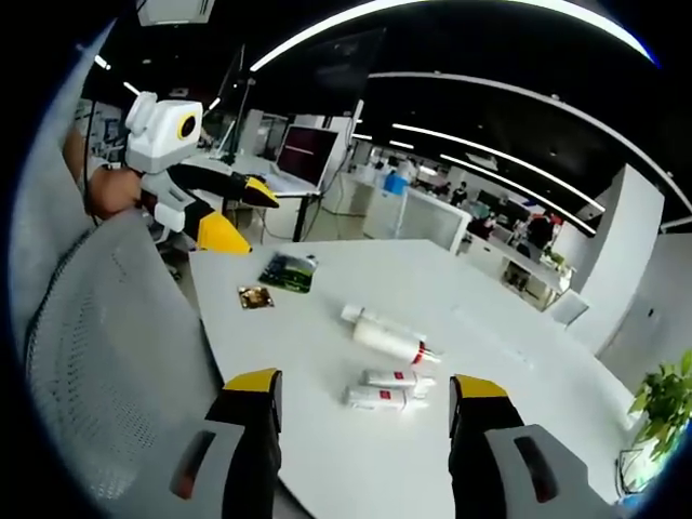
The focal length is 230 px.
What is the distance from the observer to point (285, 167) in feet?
2.876

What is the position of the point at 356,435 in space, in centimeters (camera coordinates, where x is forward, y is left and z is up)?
(23.4, 0.5, -20.7)

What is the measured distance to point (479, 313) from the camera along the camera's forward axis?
0.644 m

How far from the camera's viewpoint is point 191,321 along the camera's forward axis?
0.279 metres

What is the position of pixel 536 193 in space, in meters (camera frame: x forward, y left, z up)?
(3.950, -4.134, 1.833)

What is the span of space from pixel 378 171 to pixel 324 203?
1199 mm

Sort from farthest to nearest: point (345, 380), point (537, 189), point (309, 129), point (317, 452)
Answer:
point (537, 189)
point (309, 129)
point (345, 380)
point (317, 452)

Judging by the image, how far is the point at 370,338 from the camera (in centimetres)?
37.3

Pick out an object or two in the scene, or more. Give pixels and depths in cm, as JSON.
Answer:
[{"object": "small brown packet", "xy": [257, 296], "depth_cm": 41.2}, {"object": "dark green printed card", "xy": [288, 271], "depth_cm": 52.0}]

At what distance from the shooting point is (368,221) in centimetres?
327.4

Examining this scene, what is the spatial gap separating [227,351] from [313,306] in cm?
19.8

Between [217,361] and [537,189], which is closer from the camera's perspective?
[217,361]

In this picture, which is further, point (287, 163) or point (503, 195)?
point (503, 195)

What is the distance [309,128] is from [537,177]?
548.0 cm

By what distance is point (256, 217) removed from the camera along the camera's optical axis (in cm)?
205.1

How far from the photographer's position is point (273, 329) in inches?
13.97

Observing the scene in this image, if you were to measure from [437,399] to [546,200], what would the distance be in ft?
19.163

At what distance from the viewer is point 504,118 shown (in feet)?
8.194
